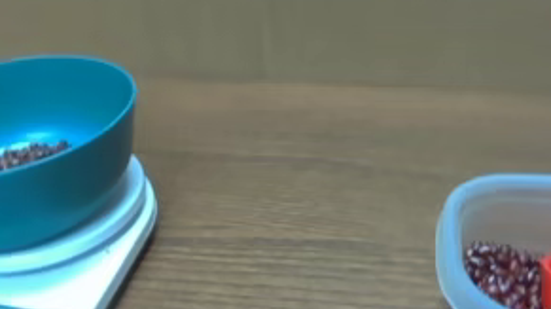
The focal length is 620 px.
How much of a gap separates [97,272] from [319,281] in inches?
5.19

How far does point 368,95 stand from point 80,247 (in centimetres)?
33.8

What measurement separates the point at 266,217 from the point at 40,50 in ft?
1.34

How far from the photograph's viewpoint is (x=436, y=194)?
45.9 cm

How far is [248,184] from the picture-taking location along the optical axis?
0.48 metres

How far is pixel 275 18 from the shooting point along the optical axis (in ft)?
2.01

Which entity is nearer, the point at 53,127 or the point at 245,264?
the point at 245,264

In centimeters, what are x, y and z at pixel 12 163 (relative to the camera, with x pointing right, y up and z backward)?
(-17.4, -0.6, -39.9)

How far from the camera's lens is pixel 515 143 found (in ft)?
1.70

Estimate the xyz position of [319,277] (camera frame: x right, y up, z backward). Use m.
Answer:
(0.026, -0.075, -0.387)

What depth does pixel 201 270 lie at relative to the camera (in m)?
0.40

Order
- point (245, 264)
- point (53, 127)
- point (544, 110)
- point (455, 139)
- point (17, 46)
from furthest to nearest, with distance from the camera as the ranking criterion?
1. point (17, 46)
2. point (544, 110)
3. point (455, 139)
4. point (53, 127)
5. point (245, 264)

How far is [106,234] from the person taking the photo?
37.3cm

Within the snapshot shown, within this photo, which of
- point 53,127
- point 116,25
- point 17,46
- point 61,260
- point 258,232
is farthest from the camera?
point 17,46

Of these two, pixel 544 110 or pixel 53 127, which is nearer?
pixel 53 127

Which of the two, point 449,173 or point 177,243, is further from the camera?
point 449,173

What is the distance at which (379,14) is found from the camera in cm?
58.8

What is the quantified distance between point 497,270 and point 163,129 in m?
0.33

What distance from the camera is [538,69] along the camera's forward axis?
58.0 cm

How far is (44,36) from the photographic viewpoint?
69.1cm

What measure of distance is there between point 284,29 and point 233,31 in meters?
0.06

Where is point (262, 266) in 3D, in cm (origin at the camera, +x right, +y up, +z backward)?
(-0.9, -7.0, -39.7)

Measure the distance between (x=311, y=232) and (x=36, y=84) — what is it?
226 millimetres
